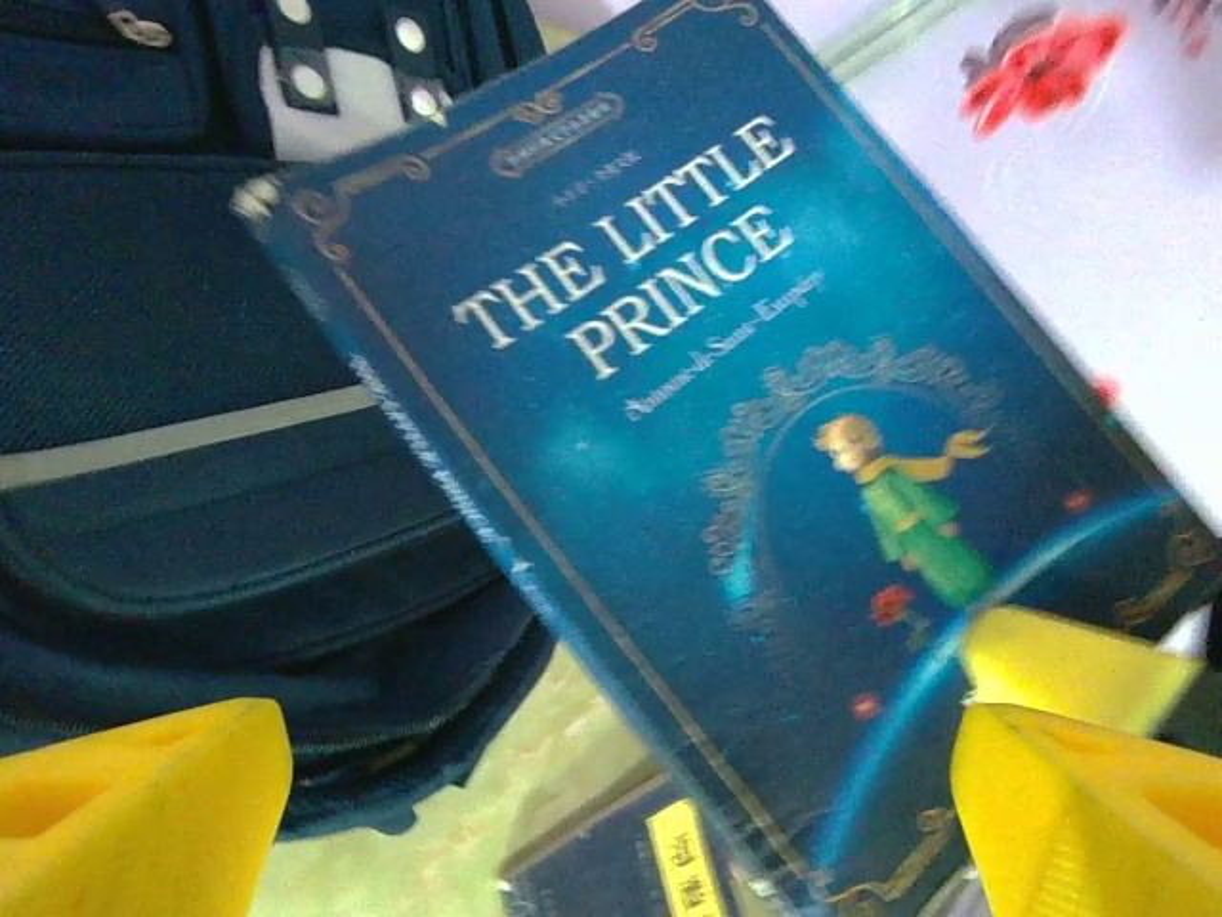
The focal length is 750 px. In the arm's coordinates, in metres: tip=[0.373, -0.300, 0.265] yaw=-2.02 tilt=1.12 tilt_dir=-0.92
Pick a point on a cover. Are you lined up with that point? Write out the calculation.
Cover: at (764, 480)
Going straight down, the gripper lands at: (186, 741)
Gap right in the picture ≈ 0.067 m
Gap up in the picture ≈ 0.056 m
Picture right, in the arm's axes = (cos(yaw), sin(yaw)) = (cos(-2.02), sin(-2.02)) = (-0.434, -0.901)
Picture up, in the arm's axes = (-sin(yaw), cos(yaw)) = (0.901, -0.434)
Move = gap right · picture right + gap up · picture up = 0.067 · (-0.434, -0.901) + 0.056 · (0.901, -0.434) = (0.021, -0.085) m
New position = tip + move = (0.373, -0.300) + (0.021, -0.085) = (0.394, -0.385) m
Distance to move = √(0.021² + (-0.085)²) = 0.088 m
Lined up (within 0.02 m)? 0.088 ≥ 0.02, so no
